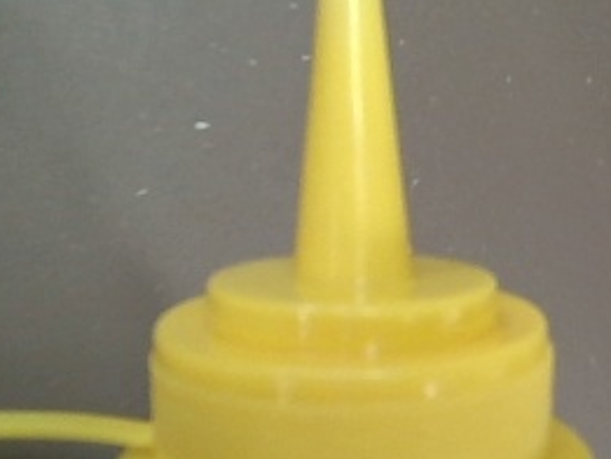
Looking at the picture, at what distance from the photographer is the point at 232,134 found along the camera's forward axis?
0.262 m

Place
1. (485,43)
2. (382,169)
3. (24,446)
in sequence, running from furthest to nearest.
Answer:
(485,43) → (24,446) → (382,169)

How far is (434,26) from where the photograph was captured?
0.895 ft

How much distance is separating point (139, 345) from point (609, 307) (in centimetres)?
15.4

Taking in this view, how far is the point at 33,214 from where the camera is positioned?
0.251 metres

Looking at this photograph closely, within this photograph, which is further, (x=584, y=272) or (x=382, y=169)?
(x=584, y=272)

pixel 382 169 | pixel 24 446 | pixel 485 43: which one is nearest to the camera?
pixel 382 169

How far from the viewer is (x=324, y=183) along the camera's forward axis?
0.194 meters

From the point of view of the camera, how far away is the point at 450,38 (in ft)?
0.900

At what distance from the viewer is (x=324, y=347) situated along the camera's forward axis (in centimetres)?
9.0

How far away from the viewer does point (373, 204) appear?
0.213 m

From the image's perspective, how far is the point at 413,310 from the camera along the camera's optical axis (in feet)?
0.518

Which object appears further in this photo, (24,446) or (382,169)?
(24,446)

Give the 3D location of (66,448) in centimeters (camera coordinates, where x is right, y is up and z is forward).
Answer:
(-6.5, -6.1, 25.7)

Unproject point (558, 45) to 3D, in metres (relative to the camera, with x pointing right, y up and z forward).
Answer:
(0.079, 0.058, 0.283)

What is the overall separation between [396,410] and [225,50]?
18.7cm

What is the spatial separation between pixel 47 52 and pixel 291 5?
6.4 centimetres

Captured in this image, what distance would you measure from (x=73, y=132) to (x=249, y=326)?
0.171 m

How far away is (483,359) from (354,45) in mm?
102

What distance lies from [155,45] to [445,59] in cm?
8.3

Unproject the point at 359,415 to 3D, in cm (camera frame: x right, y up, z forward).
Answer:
(0.5, -1.7, 8.4)

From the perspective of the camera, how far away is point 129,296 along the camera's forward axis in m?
0.259
